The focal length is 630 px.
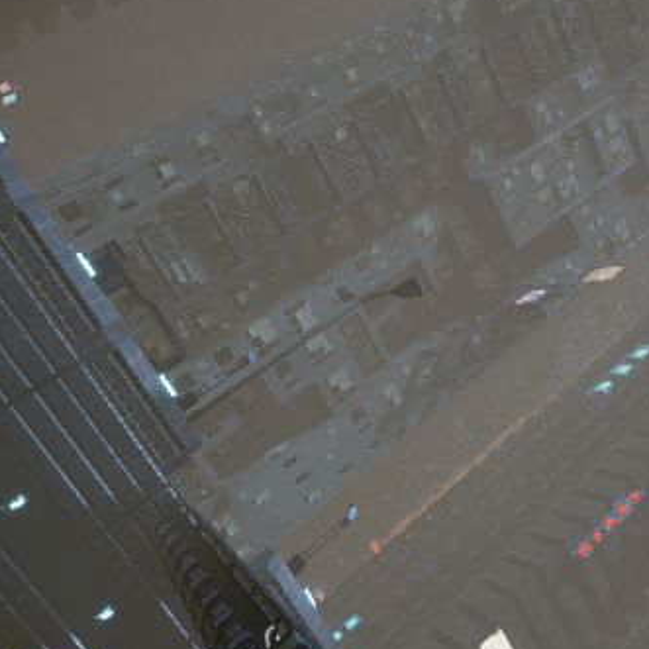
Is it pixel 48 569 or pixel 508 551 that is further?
pixel 508 551

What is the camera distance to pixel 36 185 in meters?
39.3

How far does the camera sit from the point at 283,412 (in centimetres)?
4744

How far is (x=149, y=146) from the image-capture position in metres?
42.1

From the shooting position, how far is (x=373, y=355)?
153ft

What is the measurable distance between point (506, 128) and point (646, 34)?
20.5m

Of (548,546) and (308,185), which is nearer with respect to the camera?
(308,185)

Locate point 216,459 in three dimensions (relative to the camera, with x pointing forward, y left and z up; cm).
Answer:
(4522, 773, -995)

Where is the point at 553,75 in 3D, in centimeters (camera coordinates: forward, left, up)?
(4887, -1770, 1891)

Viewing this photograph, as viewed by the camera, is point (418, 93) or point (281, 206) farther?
point (418, 93)

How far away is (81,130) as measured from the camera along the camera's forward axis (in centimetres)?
6814

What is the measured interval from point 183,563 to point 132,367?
27.7 ft

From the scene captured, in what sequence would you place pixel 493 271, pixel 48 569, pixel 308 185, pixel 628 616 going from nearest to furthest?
pixel 48 569 → pixel 308 185 → pixel 493 271 → pixel 628 616

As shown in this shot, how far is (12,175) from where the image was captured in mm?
23846

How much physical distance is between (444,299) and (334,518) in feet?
105

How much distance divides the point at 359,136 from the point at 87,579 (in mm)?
30941

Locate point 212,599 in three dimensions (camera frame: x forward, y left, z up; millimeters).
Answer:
(16995, 3059, -7633)

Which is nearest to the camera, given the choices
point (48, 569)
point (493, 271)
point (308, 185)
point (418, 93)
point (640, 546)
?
point (48, 569)

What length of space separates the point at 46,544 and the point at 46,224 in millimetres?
12060

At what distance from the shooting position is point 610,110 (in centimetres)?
5127

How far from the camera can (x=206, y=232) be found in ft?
138

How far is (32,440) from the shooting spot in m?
23.3

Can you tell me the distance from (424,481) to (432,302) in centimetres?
3031
